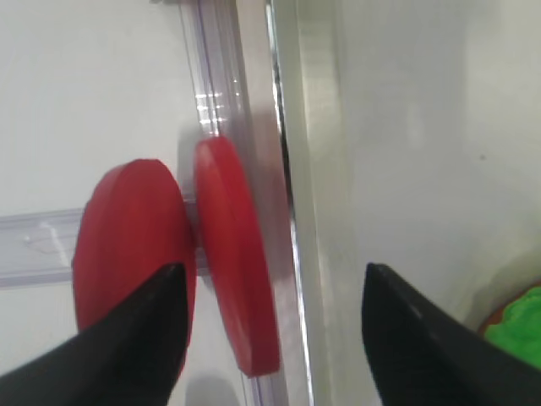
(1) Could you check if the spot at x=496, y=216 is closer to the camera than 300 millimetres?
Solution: yes
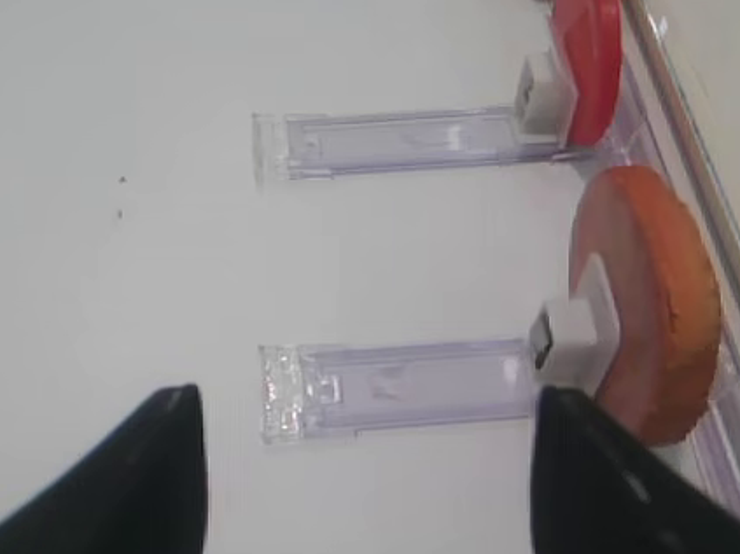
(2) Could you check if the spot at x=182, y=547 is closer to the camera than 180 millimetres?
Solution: yes
